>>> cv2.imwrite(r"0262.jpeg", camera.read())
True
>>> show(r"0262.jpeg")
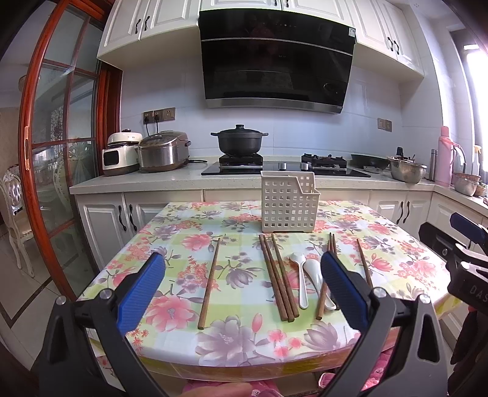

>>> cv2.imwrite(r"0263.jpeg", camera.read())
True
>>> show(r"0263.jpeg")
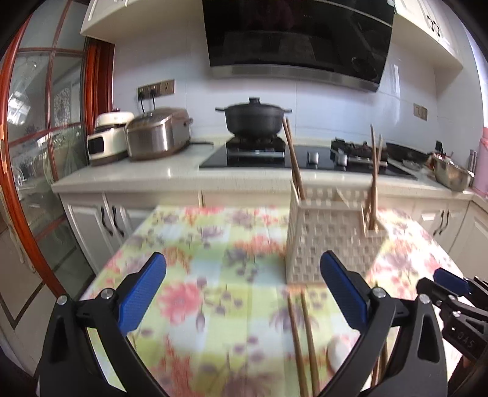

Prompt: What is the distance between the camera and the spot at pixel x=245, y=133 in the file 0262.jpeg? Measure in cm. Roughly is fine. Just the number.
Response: 86

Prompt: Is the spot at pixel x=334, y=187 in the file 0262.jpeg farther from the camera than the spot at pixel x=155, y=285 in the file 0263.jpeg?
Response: Yes

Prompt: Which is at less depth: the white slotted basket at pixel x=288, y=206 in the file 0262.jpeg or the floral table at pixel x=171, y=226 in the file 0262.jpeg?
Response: white slotted basket

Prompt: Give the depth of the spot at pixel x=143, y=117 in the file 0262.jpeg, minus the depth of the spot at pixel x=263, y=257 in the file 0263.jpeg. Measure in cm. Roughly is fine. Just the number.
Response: 82

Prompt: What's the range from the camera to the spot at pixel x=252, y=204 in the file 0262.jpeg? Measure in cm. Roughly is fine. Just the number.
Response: 71

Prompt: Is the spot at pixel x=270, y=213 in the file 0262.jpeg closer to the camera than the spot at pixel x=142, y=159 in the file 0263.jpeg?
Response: Yes

